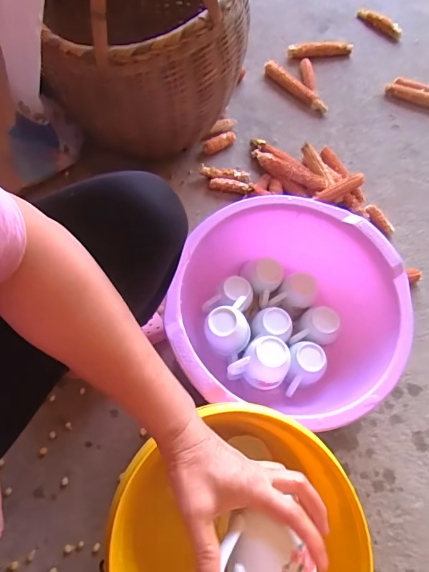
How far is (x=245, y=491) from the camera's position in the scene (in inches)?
12.25

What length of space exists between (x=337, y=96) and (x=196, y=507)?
3.372 ft

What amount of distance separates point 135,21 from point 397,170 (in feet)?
2.449

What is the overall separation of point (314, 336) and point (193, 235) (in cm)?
28.2

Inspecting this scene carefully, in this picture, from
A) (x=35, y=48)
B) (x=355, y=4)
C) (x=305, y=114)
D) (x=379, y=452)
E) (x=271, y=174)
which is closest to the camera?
(x=35, y=48)

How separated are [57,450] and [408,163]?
974mm

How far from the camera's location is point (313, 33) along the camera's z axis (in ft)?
3.570

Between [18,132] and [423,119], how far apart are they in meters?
0.952

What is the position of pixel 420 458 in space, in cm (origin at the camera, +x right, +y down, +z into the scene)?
(35.1, 29.2, 68.6)

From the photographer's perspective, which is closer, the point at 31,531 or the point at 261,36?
the point at 31,531

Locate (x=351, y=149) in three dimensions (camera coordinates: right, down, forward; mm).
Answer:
(331, -340, 939)

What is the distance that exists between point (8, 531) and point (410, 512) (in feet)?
2.095

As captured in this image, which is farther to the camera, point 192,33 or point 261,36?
point 261,36

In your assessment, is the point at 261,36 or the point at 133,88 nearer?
the point at 133,88

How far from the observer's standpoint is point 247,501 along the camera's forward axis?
311 mm

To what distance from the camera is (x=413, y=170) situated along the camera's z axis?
0.930m

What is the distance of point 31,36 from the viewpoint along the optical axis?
513mm

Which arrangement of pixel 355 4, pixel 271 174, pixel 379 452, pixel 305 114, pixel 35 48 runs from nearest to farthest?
pixel 35 48 → pixel 379 452 → pixel 271 174 → pixel 305 114 → pixel 355 4

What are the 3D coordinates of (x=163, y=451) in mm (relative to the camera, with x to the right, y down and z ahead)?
(-44, 135, 320)

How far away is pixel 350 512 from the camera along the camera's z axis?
0.419 m

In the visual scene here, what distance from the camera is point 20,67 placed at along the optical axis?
22.44 inches

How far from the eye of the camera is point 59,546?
23.29 inches

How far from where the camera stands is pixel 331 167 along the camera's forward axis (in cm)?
91.2
